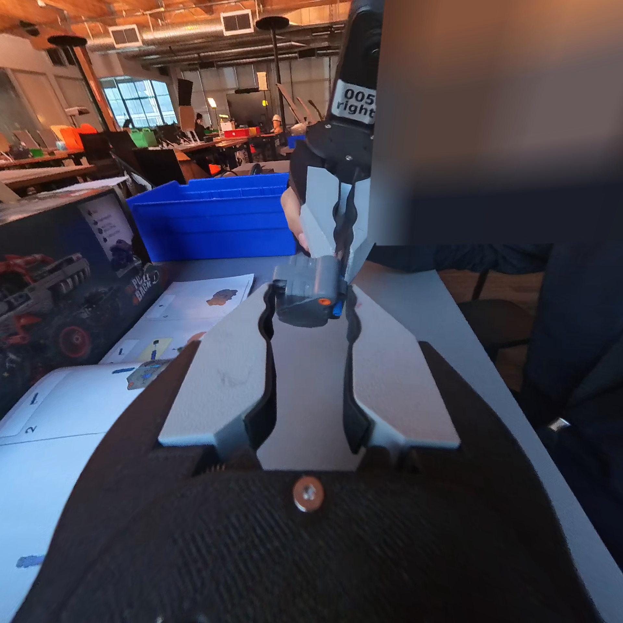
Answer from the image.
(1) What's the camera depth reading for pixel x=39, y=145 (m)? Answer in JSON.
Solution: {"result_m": 4.058}
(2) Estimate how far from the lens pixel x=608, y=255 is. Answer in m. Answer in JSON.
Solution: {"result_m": 0.200}
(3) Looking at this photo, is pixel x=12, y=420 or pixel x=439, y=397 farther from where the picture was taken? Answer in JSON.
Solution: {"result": "pixel x=12, y=420"}
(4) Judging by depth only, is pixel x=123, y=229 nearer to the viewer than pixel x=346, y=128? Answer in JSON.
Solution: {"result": false}
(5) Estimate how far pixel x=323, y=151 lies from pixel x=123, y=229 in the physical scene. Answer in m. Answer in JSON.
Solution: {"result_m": 0.248}
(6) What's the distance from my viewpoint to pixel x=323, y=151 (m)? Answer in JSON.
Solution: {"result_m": 0.207}
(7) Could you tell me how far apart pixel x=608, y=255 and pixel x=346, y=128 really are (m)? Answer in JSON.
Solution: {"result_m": 0.229}
